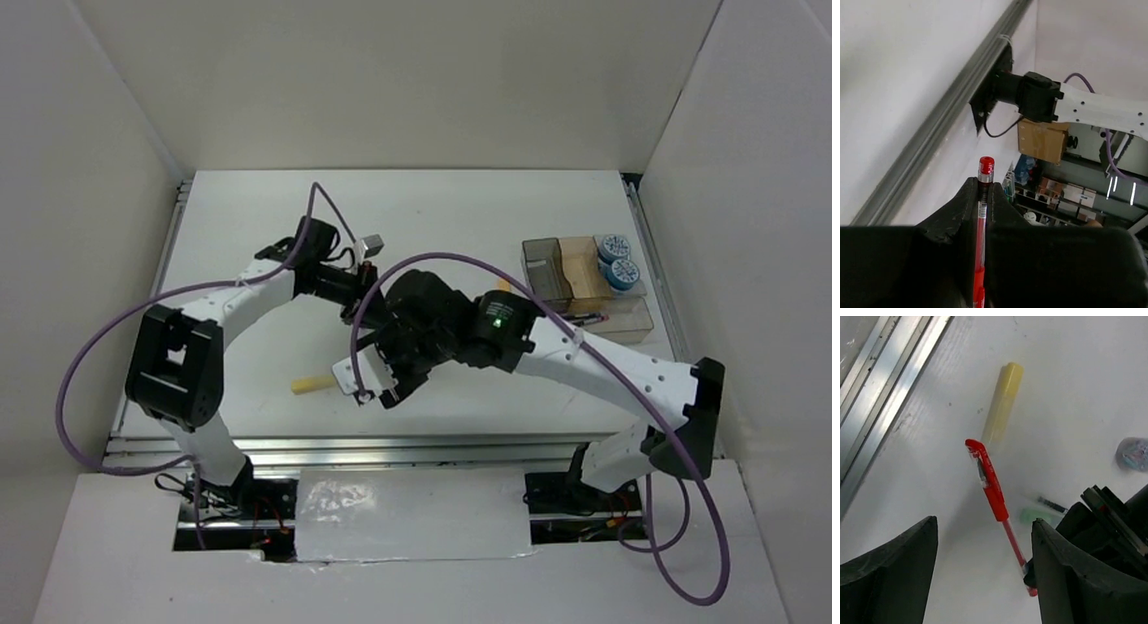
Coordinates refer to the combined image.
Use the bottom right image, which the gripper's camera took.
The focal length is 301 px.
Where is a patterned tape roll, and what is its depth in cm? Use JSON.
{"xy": [1139, 453], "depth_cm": 47.8}
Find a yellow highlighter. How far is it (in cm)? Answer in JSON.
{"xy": [1001, 402], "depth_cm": 38.3}
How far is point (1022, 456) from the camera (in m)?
0.42
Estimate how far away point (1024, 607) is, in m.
0.48
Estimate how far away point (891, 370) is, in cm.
33.3
